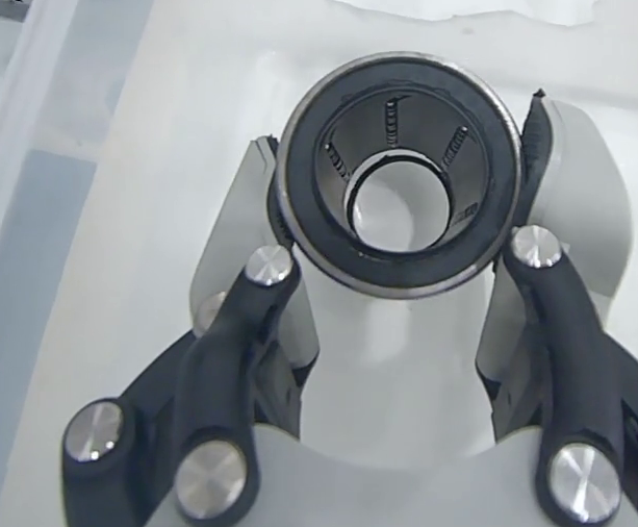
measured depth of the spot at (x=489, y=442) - 0.178 m
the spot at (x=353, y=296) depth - 0.185 m
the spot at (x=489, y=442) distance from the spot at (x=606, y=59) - 0.136 m
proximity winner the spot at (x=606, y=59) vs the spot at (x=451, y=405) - The spot at (x=606, y=59)
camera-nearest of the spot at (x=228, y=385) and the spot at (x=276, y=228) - The spot at (x=228, y=385)
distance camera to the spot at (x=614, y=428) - 0.065 m
